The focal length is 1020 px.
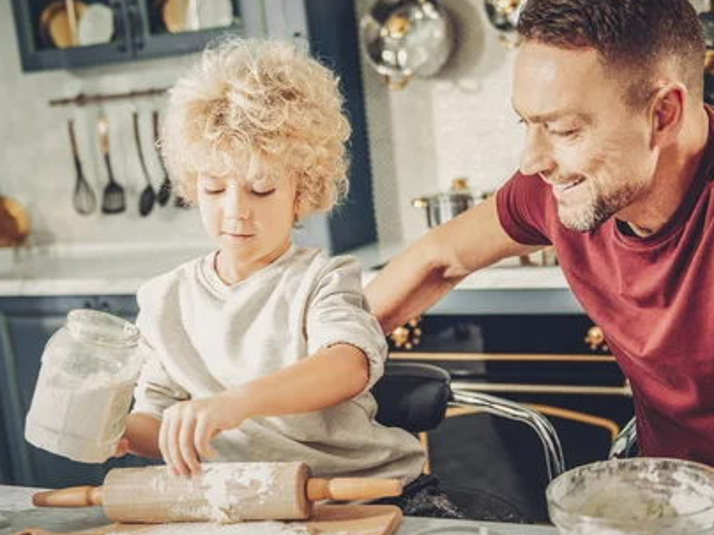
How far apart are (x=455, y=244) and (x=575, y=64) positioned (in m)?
0.57

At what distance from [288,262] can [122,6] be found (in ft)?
6.53

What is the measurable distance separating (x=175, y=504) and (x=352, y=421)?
0.33 meters

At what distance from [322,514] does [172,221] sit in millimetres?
2604

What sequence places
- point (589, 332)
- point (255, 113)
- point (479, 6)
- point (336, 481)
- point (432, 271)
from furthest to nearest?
point (479, 6), point (589, 332), point (432, 271), point (255, 113), point (336, 481)

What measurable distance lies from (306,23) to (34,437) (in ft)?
6.54

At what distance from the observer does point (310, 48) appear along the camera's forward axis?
296cm

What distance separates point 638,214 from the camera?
57.8 inches

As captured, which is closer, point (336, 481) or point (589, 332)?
point (336, 481)

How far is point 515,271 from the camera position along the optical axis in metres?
2.68

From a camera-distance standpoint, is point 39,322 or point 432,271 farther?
point 39,322

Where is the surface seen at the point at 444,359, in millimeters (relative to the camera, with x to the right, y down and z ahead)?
(238, 250, 2765)

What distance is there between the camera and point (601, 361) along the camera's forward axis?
101 inches

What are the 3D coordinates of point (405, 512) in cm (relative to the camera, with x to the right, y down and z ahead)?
(7, 34, 140)

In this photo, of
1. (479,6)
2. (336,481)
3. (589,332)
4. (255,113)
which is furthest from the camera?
(479,6)

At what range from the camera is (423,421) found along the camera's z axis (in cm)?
157

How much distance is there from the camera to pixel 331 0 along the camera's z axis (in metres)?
3.10

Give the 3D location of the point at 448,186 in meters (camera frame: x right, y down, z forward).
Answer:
(0.30, -0.27, 3.34)

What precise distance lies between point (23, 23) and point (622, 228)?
8.31 feet

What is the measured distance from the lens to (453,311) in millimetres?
2723

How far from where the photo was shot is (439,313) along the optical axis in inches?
108

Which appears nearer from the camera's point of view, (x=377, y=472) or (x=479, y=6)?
(x=377, y=472)

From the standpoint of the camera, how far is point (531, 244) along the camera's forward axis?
1833 mm
